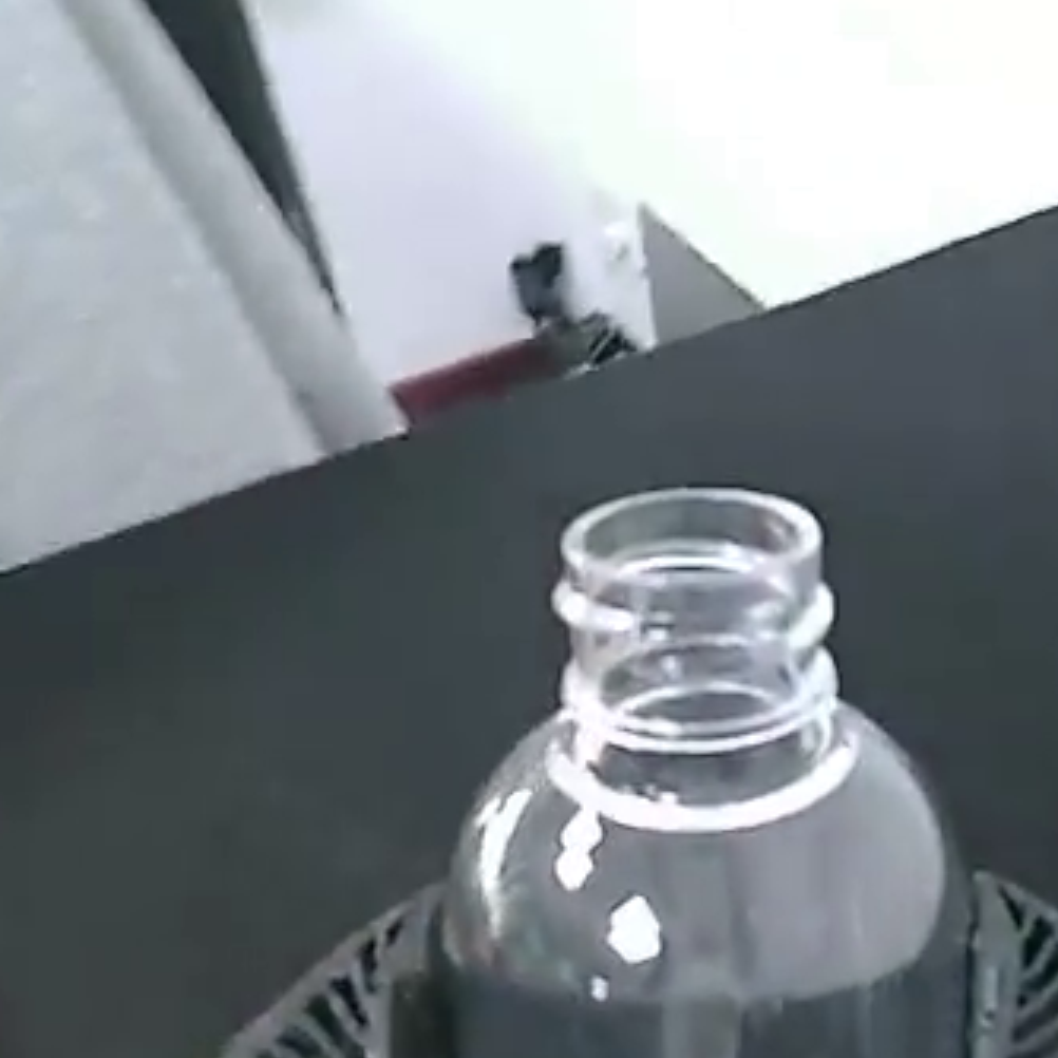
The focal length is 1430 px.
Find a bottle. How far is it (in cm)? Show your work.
Pixel: (707, 907)
Edges: (448, 970), (964, 970)
Size in the image = 964 - 448 = 516 px
Actual size: about 4.2 cm
Distance = focal length * actual size / size in the image = 1430 * 4.2 / 516 = 11.6 cm
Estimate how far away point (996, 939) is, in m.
0.12
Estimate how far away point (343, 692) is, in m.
0.38
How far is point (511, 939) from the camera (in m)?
0.11
